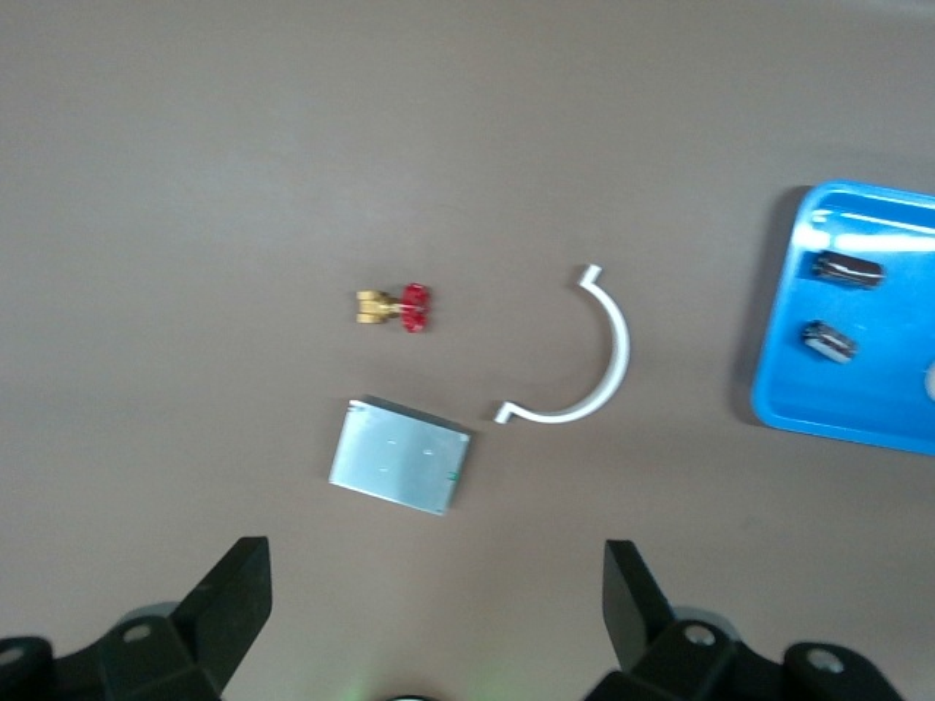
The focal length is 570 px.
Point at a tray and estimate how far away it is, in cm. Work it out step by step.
Position in the image: (871, 397)
Edges: (840, 439), (883, 187)
Size in the image = sqrt((883 - 840)**2 + (439 - 187)**2) = 256 px
Physical size ~ 26.5 cm
Distance from the camera = focal length * physical size / size in the image = 570 * 26.5 / 256 = 59.0 cm
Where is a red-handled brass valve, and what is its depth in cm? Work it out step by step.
Position in the image: (377, 307)
Edges: (358, 308), (428, 308)
Size in the image = 428 - 358 = 70 px
Physical size ~ 7.5 cm
Distance from the camera = focal length * physical size / size in the image = 570 * 7.5 / 70 = 61.1 cm
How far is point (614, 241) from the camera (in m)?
0.610
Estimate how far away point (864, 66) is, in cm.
57.6
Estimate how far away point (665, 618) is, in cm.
11.5
